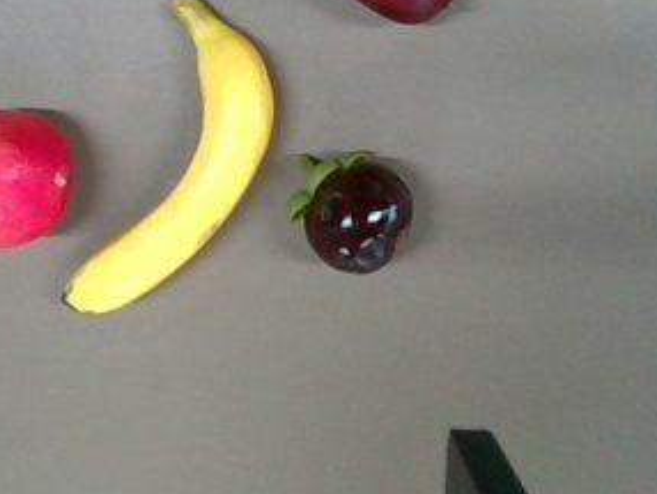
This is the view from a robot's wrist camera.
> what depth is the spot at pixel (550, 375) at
Somewhere near 54.3 centimeters.
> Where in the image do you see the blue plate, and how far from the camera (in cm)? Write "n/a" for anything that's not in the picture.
n/a
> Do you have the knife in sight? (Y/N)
N
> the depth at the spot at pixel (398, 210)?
I'd say 47.3 centimeters.
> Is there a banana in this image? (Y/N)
Y
